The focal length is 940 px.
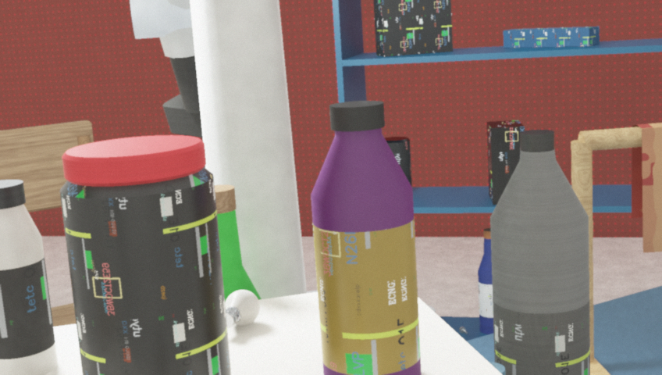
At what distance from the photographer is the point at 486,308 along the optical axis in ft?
6.780

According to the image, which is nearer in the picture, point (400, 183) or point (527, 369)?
point (400, 183)

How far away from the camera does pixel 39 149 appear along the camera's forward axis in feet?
6.387

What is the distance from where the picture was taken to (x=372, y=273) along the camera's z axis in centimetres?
50.9

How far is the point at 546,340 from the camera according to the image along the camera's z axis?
0.840 m

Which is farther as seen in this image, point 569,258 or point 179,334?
point 569,258

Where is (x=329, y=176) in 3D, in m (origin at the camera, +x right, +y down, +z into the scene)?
(-0.001, -0.006, 0.513)

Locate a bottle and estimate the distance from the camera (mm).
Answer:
[365, 250], 506 mm

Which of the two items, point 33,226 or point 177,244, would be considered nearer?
point 177,244

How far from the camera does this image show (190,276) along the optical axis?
49.3cm

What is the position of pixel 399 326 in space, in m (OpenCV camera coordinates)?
(0.038, 0.077, 0.520)

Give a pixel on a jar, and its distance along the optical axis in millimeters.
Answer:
(145,257), 479 millimeters

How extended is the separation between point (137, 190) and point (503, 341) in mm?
487

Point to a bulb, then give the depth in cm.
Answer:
[241, 308], 64.5 cm

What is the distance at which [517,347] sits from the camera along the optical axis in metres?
0.852

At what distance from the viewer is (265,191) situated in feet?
2.822

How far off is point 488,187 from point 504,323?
4.153ft

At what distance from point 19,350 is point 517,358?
0.456 meters

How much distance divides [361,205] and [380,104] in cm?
5.6

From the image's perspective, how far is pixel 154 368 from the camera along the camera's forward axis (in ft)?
1.611
